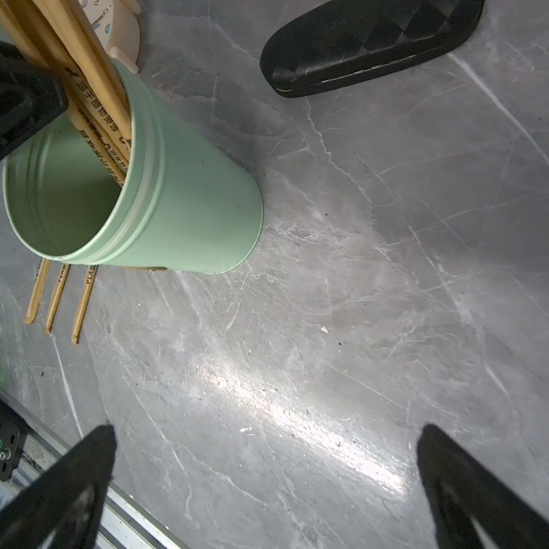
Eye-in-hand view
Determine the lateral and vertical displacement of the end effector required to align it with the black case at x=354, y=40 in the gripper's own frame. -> Right: 2.8 inches, up: 5.0 inches
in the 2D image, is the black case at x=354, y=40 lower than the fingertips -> No
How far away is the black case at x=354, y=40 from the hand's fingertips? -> About 10.1 inches
